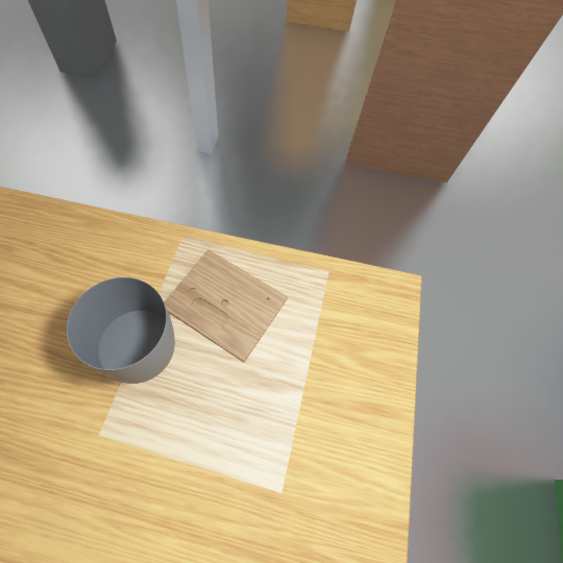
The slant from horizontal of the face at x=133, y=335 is 0°.
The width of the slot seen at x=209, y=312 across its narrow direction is 32 mm.
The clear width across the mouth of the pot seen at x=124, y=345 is 153 mm.
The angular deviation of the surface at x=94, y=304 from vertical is 2°.
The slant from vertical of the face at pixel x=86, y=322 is 2°.
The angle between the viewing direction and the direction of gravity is 27°.
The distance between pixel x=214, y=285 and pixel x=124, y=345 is 202 mm.
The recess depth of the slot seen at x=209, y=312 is 5 mm.
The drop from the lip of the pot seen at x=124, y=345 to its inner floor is 126 mm.
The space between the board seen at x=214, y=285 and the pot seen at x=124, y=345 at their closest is 13 mm.
